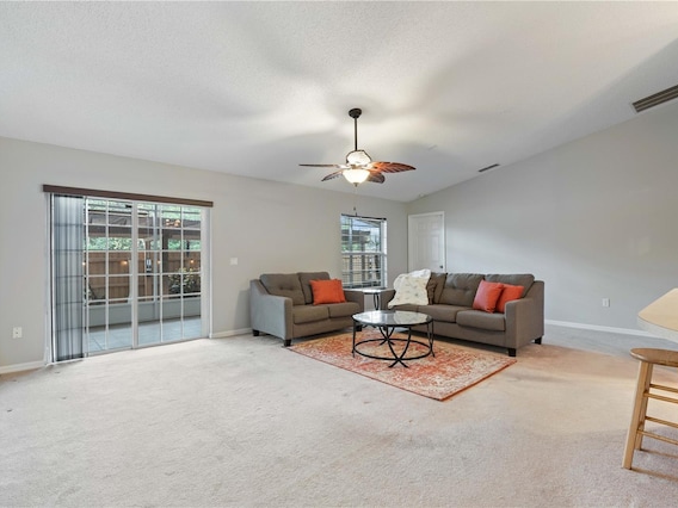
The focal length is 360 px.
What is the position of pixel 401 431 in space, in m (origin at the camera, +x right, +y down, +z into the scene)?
(0.41, 1.15, 2.33)

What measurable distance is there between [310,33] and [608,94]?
3.63 m

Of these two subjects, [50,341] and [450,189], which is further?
[450,189]

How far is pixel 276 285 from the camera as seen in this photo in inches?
206

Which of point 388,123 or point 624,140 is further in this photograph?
point 624,140

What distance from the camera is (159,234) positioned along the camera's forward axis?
471cm

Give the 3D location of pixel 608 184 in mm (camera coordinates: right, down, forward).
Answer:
(4018, -1042, 5312)

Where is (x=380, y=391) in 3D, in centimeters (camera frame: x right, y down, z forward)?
(35, 116, 300)

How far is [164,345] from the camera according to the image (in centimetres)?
466

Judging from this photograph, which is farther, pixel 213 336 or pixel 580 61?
pixel 213 336

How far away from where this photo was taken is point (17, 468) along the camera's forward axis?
198cm

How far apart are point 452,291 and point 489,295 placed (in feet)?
2.62

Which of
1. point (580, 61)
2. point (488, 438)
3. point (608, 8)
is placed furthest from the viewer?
point (580, 61)

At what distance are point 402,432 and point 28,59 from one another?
3750 mm

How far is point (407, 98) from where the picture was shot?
3.59m

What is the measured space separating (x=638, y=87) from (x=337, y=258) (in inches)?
184

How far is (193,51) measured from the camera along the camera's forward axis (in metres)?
2.68

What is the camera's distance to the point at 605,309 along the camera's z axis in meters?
5.30

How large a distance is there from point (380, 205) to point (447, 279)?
249 cm

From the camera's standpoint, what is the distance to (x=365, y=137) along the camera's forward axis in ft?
14.9

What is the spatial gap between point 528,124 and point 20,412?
232 inches

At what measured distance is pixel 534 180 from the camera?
19.9 feet

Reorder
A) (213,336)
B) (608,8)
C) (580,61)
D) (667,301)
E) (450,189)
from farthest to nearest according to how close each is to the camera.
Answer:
(450,189)
(213,336)
(580,61)
(608,8)
(667,301)
